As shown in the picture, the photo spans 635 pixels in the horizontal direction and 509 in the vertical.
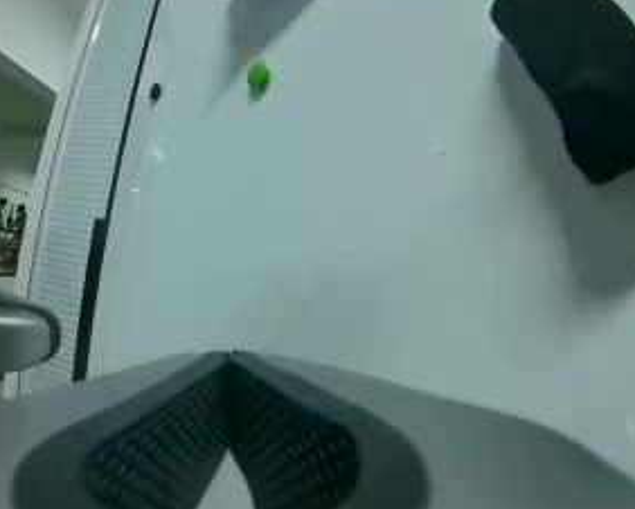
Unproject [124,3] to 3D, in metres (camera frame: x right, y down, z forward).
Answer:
(-0.557, -0.763, 0.732)

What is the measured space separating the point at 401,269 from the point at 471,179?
0.058 meters

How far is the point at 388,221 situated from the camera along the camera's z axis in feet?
0.642

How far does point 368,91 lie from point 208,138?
184 mm

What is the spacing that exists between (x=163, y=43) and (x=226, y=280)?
1.402 feet

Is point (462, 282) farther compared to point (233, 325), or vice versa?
point (233, 325)

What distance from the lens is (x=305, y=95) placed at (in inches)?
9.65

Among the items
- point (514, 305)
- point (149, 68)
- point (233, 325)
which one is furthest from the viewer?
point (149, 68)

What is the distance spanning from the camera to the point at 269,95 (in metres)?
0.271

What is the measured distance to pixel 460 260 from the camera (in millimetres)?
170

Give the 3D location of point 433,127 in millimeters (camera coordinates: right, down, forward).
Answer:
(67, -68, 183)

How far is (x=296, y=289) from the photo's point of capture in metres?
0.230

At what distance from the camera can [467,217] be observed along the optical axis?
0.556 feet

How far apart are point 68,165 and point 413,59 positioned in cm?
84.2

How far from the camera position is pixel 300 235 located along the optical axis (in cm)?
23.4

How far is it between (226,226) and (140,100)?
0.335 m

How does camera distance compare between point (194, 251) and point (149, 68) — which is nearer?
point (194, 251)

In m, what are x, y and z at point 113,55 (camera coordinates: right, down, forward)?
(-0.549, -0.549, 0.713)

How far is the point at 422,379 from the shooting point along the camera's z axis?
17.6 centimetres

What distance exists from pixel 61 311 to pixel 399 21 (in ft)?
2.719

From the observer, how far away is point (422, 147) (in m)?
0.187

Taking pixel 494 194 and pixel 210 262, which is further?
pixel 210 262

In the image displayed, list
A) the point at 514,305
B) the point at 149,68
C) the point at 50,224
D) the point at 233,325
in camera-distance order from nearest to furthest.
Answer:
the point at 514,305 → the point at 233,325 → the point at 149,68 → the point at 50,224
